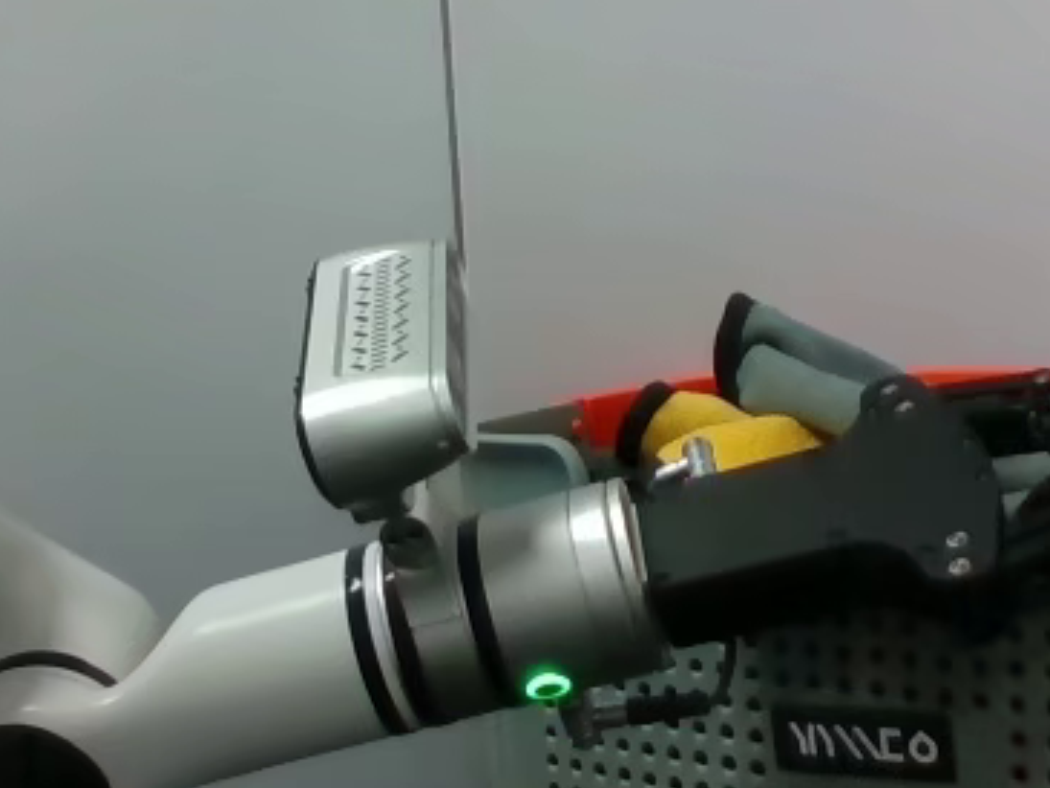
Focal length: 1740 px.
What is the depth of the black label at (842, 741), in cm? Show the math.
True size ≈ 5.4 cm
Opposite edges: (776, 738), (954, 748)
Apparent size = sqrt((954 - 776)^2 + (748 - 738)^2) = 178 px
Distance = focal length * true size / apparent size = 1740 * 5.4 / 178 = 52.8 cm
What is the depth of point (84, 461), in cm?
75.4
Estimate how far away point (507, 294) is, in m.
0.765
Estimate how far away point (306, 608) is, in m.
0.487
